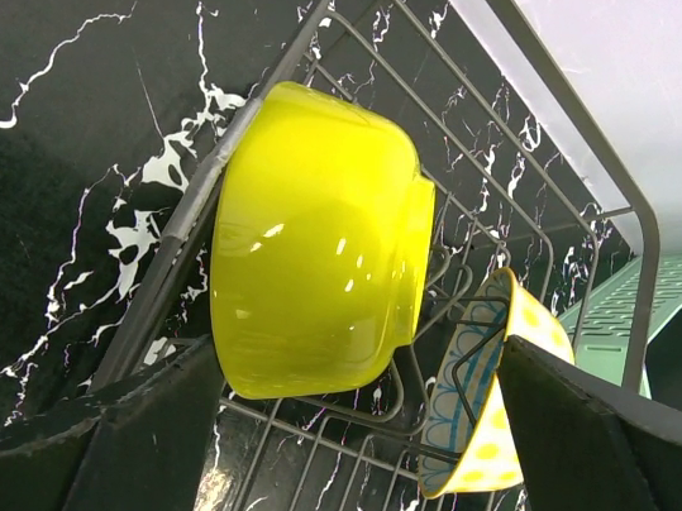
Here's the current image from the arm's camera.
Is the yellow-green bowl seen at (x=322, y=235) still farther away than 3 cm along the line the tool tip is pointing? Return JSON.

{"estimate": false}

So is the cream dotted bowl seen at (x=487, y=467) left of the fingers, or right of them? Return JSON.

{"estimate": "right"}

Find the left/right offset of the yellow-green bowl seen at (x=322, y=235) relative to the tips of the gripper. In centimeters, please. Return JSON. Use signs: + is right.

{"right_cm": -0.9}

